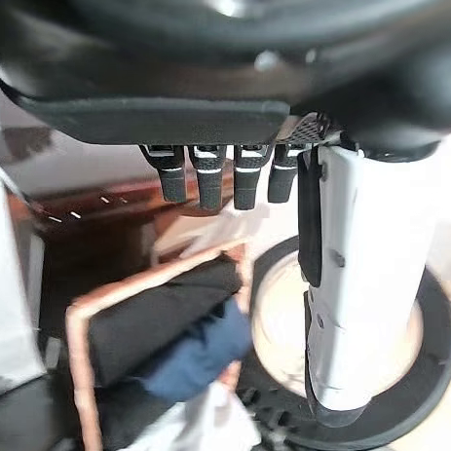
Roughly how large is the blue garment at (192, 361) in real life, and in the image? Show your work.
Physical size ≈ 16.1 cm
Edge pixels: (154, 395), (245, 316)
Size in the image = √((245 − 154)² + (395 − 316)²) = 121 px
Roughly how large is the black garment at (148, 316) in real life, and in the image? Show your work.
Physical size ≈ 19.4 cm
Edge pixels: (90, 360), (228, 257)
Size in the image = √((228 − 90)² + (360 − 257)²) = 172 px
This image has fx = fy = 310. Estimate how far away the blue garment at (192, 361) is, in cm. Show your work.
Distance = focal length × physical size / size in the image = 310 × 16.1 / 121 = 41.2 cm
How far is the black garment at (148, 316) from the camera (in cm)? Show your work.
Distance = focal length × physical size / size in the image = 310 × 19.4 / 172 = 35.0 cm
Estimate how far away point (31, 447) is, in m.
0.492
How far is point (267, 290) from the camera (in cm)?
59.3
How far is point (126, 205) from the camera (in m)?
0.332
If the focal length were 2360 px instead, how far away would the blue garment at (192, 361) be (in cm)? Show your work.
Distance = focal length × physical size / size in the image = 2360 × 16.1 / 121 = 314.0 cm
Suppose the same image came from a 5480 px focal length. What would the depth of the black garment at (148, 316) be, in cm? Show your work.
Distance = focal length × physical size / size in the image = 5480 × 19.4 / 172 = 618.1 cm
